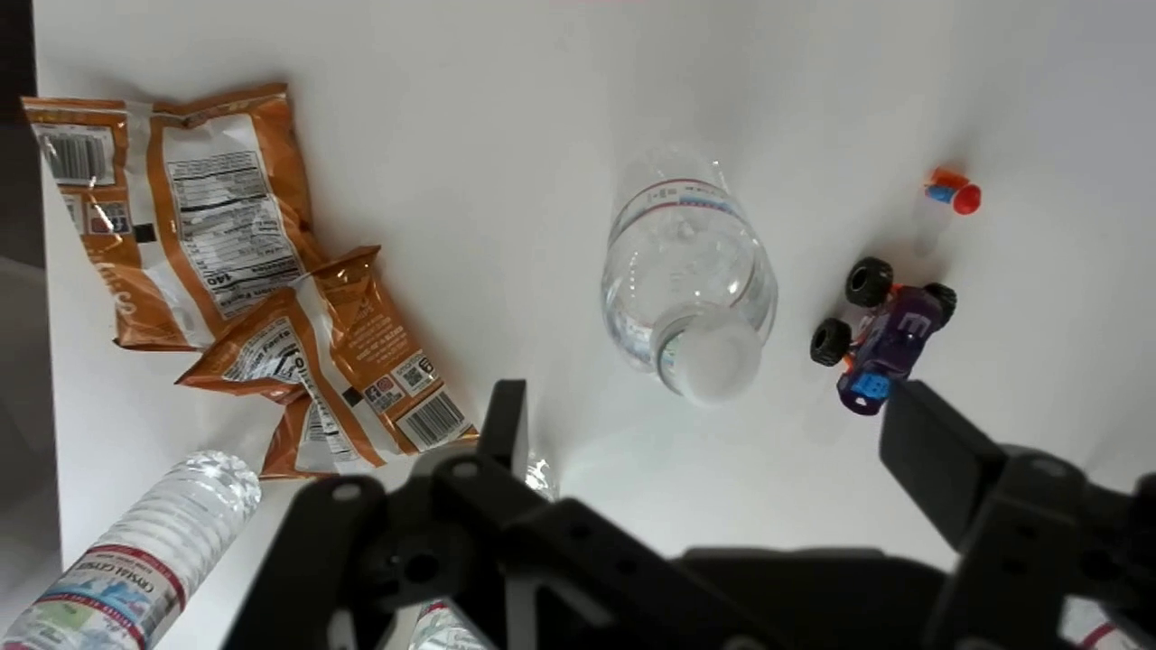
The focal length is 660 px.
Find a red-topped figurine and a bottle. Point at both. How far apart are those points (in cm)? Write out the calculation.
Red-topped figurine: pixel (949, 186), depth ≈ 33.5 cm
Bottle: pixel (114, 601), depth ≈ 35.0 cm
Gap across the image ≈ 48.3 cm
Depth gap = 35.0 − 33.5 = 1.5 cm
Distance = √(gap across the image² + depth gap²) = √(48.3² + 1.5²) = 48.3 cm
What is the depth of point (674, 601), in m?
0.08
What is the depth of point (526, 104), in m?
0.35
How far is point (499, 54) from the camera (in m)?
0.34
